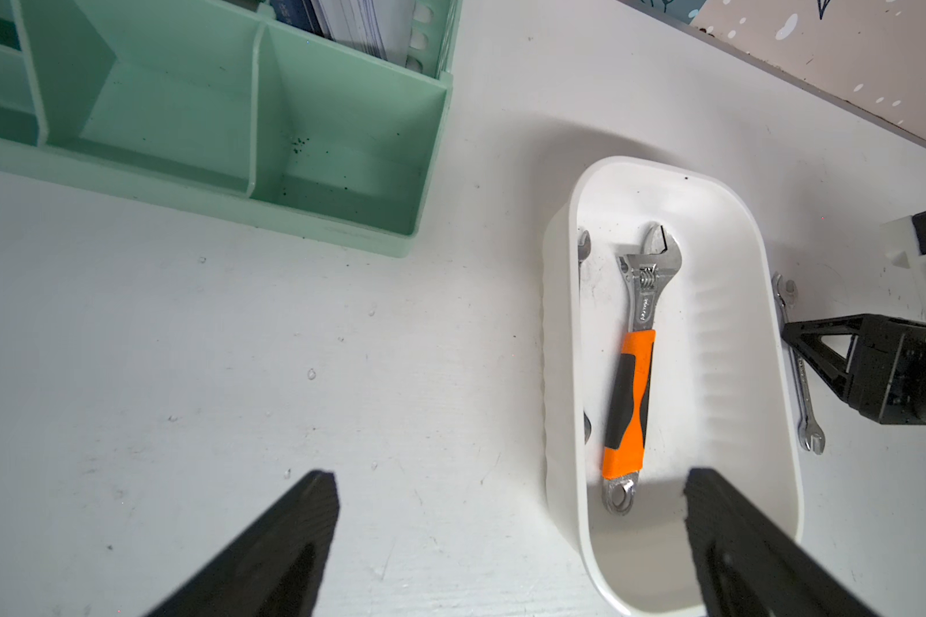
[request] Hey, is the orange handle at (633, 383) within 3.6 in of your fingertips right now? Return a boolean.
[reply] false
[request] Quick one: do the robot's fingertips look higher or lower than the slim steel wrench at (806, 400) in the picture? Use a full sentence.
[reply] The robot's fingertips are lower in the picture.
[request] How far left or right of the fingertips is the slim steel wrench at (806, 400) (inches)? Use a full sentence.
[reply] The lateral shift required before the jaws line up with the slim steel wrench at (806, 400) is 10.8 in to the right.
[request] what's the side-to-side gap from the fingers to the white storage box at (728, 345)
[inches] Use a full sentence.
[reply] I need to move sideways to line up with the white storage box at (728, 345), and the move is 6.5 in to the right.
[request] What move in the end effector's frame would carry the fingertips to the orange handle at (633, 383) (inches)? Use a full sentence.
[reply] The TCP reaches the orange handle at (633, 383) after a tool-frame translation of 3.5 in to the right, 4.5 in down and 6.1 in forward.
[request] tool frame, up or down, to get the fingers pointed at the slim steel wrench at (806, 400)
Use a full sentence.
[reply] In the gripper's own frame, pointing straight at the slim steel wrench at (806, 400) requires the gripper to move down.
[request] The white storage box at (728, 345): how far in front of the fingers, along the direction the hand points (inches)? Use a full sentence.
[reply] The axial distance from the jaws to the white storage box at (728, 345) is 6.9 in.
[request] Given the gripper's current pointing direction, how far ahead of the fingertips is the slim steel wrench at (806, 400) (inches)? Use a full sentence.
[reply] The fingertips would draw level with the slim steel wrench at (806, 400) after a forward move of 8.1 in.
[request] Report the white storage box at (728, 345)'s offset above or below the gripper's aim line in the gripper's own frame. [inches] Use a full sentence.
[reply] The up/down offset of the white storage box at (728, 345) from the tool axis, in the end effector's frame, is 3.8 in down.
